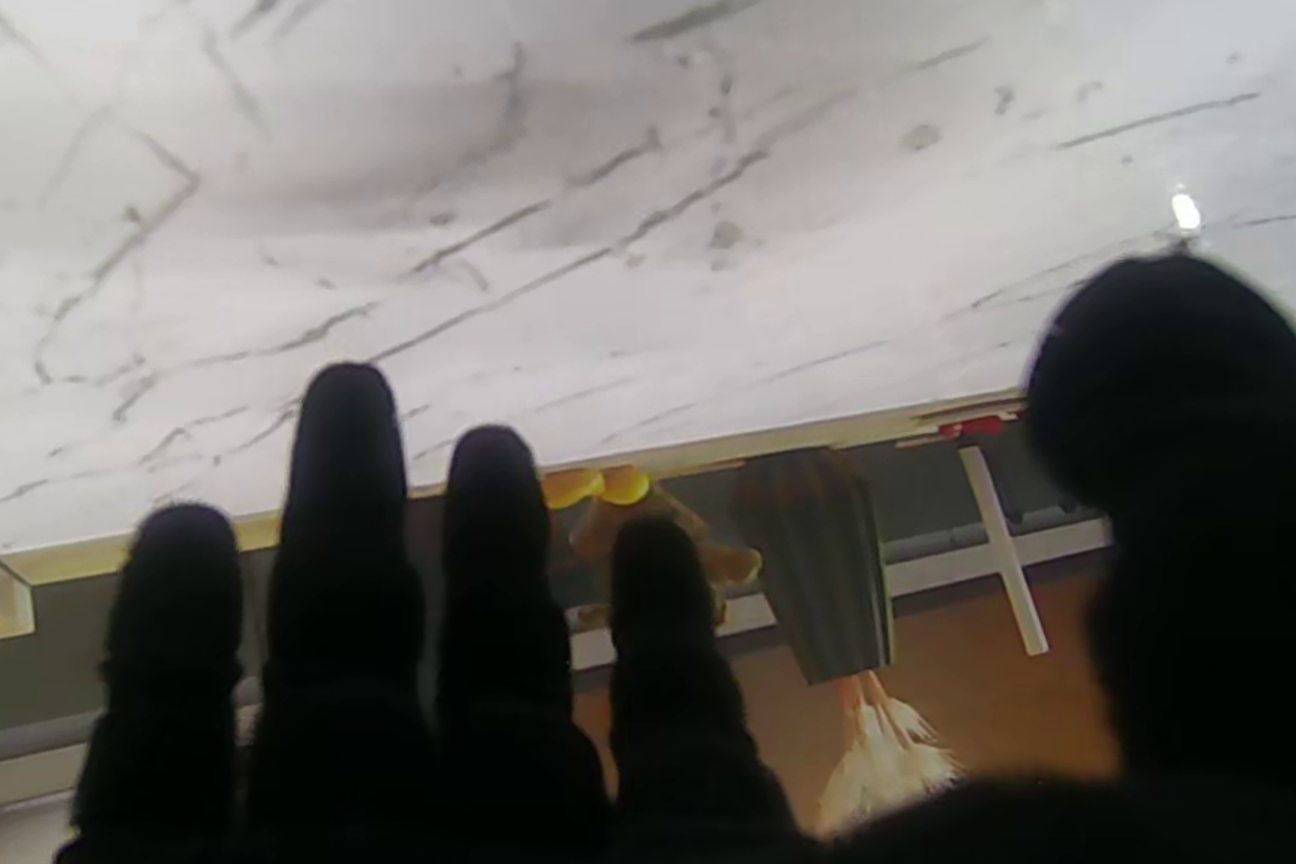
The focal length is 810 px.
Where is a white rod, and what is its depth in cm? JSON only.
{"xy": [971, 453], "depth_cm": 73.2}
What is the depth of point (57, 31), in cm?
9.6
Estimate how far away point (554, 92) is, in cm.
12.3
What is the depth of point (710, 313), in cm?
22.2
